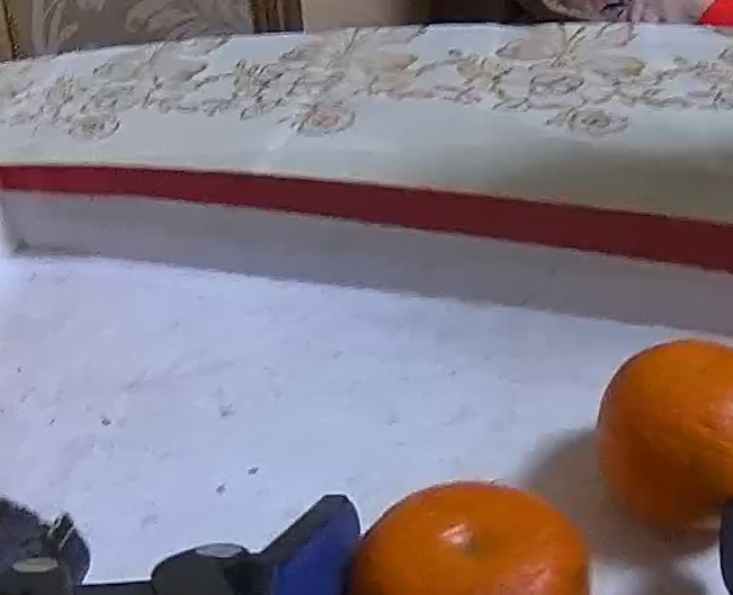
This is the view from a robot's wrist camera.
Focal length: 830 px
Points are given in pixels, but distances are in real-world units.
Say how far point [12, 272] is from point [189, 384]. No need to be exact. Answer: about 11 centimeters
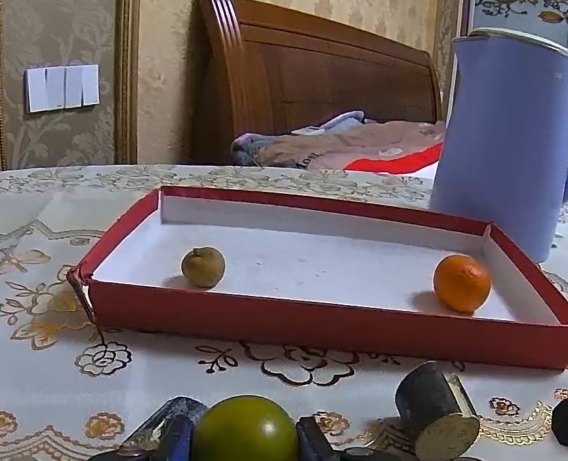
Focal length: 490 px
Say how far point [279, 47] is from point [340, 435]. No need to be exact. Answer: about 140 centimeters
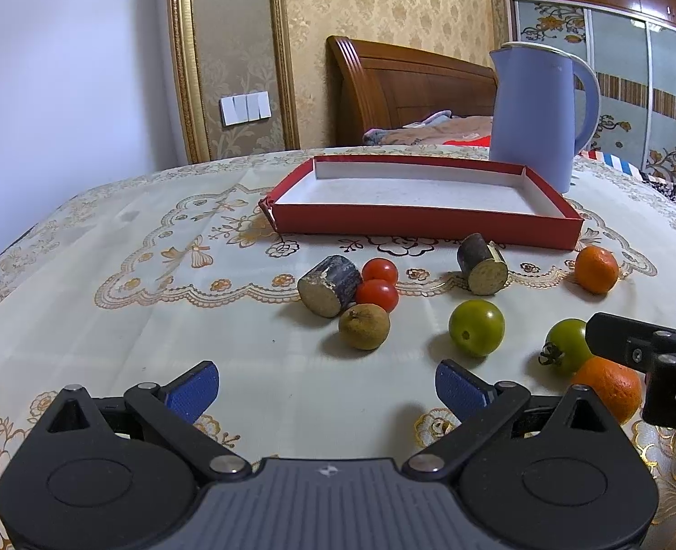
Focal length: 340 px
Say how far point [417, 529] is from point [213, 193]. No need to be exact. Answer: about 52 centimeters
